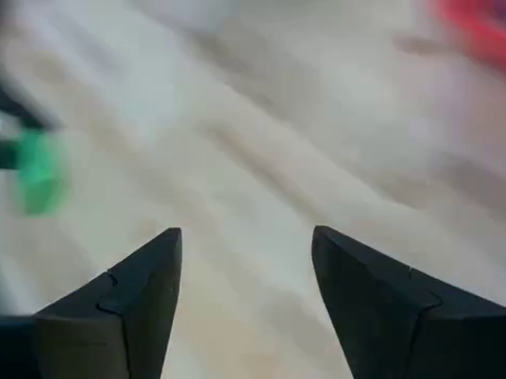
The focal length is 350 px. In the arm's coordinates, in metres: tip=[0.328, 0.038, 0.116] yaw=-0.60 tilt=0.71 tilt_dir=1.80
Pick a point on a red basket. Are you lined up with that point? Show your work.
Red basket: pixel (493, 41)
Going straight down, the gripper lands at: (345, 234)
Offset right in the image ≈ 0.077 m
Offset up in the image ≈ 0.098 m
Image right, in the arm's axes = (cos(yaw), sin(yaw)) = (cos(-0.60), sin(-0.60)) = (0.825, -0.565)
Image up, in the arm's axes = (-sin(yaw), cos(yaw)) = (0.565, 0.825)
Move = offset right × image right + offset up × image up = 0.077 × (0.825, -0.565) + 0.098 × (0.565, 0.825) = (0.119, 0.037) m
Target = tip + move = (0.328, 0.038) + (0.119, 0.037) = (0.447, 0.075) m
Length of the move = √(0.119² + 0.037²) = 0.125 m
Lined up (within 0.02 m)? 0.125 ≥ 0.02, so no
